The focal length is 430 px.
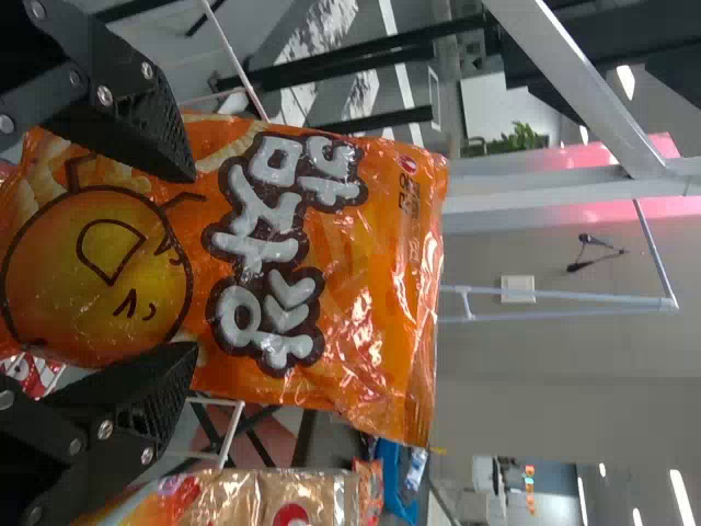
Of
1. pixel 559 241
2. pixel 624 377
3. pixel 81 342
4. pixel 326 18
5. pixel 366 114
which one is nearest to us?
pixel 81 342

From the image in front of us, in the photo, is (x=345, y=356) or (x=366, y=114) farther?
(x=366, y=114)

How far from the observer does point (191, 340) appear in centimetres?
17.8

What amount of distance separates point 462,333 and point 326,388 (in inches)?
56.28

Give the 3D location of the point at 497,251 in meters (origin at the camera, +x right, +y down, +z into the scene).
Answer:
(0.567, -0.036, 1.720)

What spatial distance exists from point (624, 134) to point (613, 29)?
1.448 meters

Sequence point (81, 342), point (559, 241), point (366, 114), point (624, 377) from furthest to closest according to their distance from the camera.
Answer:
point (366, 114) → point (559, 241) → point (624, 377) → point (81, 342)

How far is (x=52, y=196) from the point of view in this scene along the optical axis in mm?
186

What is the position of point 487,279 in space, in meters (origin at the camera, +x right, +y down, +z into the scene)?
(0.506, 0.075, 1.651)

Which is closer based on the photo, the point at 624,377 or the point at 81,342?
the point at 81,342

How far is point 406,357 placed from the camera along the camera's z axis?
194 millimetres

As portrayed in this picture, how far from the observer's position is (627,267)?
145.9cm

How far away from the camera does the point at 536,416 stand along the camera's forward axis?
60.12 inches

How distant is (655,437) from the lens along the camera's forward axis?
57.23 inches

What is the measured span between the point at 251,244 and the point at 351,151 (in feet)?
0.232

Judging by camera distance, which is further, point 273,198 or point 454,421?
point 454,421

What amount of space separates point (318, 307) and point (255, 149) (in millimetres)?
82

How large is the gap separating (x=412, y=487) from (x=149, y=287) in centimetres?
136.6

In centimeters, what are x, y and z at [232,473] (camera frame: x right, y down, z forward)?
(-4.5, 7.8, 15.6)

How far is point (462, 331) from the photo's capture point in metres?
1.546

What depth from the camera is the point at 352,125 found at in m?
1.791

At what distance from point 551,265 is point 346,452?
1018mm

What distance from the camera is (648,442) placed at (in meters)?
1.479
